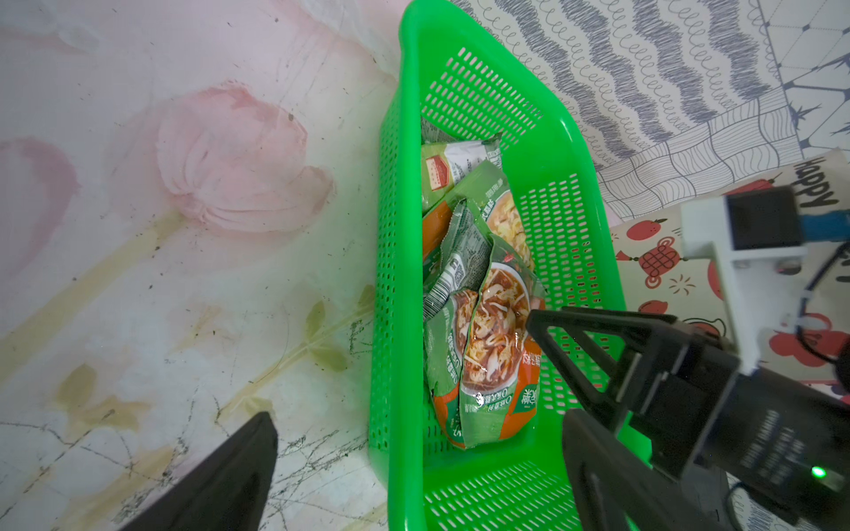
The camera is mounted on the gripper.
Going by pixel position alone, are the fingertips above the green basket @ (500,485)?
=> Yes.
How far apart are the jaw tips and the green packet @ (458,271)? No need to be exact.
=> Around 13 cm, I'd say.
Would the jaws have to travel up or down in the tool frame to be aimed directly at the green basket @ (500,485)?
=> Move the gripper down.
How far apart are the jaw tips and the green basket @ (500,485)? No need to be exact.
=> Around 20 cm, I'd say.
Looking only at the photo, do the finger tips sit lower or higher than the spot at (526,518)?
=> In the photo, the finger tips appear higher than the spot at (526,518).
